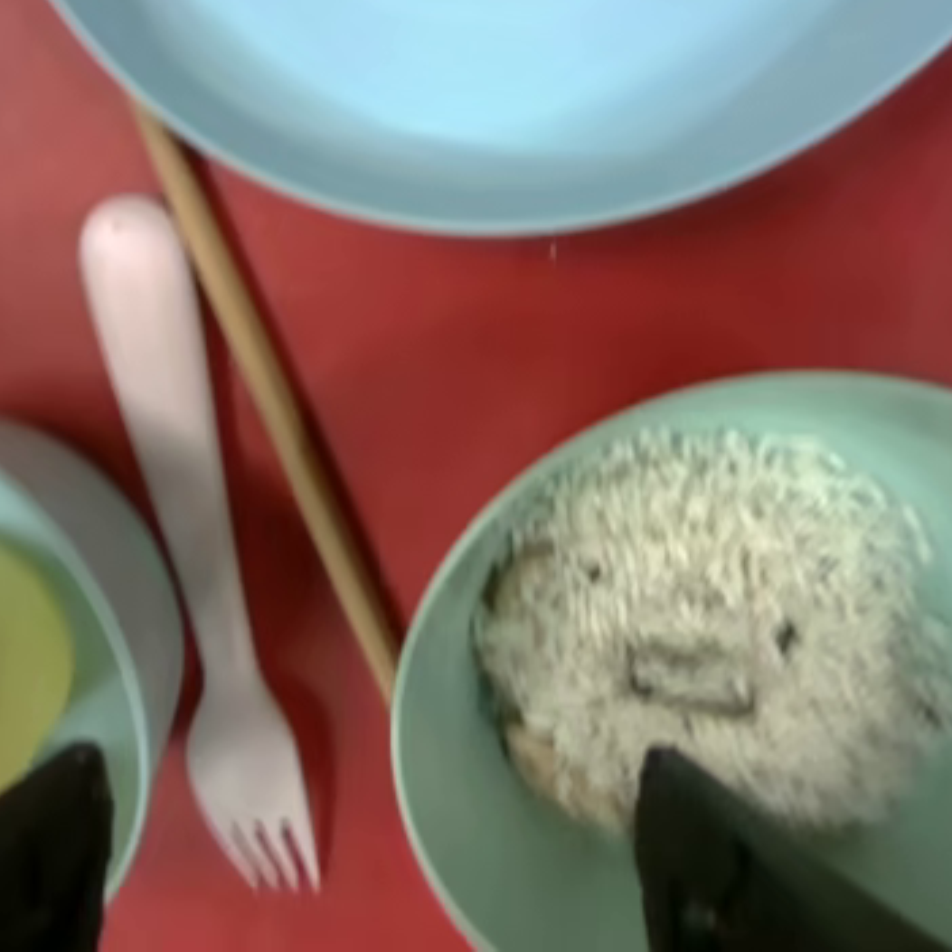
- Exercise: find the lateral displacement from the fingertips to the thin wooden chopstick.
A: 3.2 cm right
B: 3.2 cm left
- B: 3.2 cm left
- How far forward, along the gripper's axis, is the white fork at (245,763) from the tips of the jaws?
A: 4.1 cm
B: 1.2 cm
C: 7.5 cm
D: 2.2 cm
- C: 7.5 cm
- Where is the white fork left-right relative to the gripper fingers, and how far?
A: 2.8 cm right
B: 2.8 cm left
- B: 2.8 cm left
